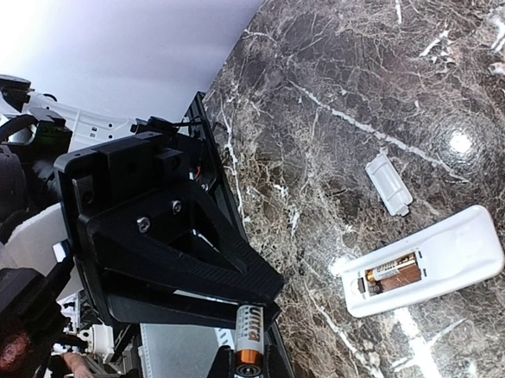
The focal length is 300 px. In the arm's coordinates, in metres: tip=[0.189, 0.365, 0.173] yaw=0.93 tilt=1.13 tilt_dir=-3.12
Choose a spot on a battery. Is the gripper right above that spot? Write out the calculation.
Battery: pixel (249, 330)
Where the gripper would land: (423, 319)
Gap right in the picture ~ -0.001 m
Gap up in the picture ~ 0.009 m, ignoring height (the point only appears below the landing spot because of the viewpoint)
Picture right, in the arm's axes = (cos(yaw), sin(yaw)) = (cos(0.93), sin(0.93)) = (0.598, 0.802)
Picture up, in the arm's axes = (-sin(yaw), cos(yaw)) = (-0.802, 0.598)
Move = gap right * picture right + gap up * picture up = -0.001 * (0.598, 0.802) + 0.009 * (-0.802, 0.598) = (-0.008, 0.005) m
New position = tip + move = (0.189, 0.365) + (-0.008, 0.005) = (0.181, 0.370) m
Distance to move = sqrt((-0.008)**2 + 0.005**2) = 0.009 m
Lined up (within 0.02 m)? 0.009 < 0.02, so yes
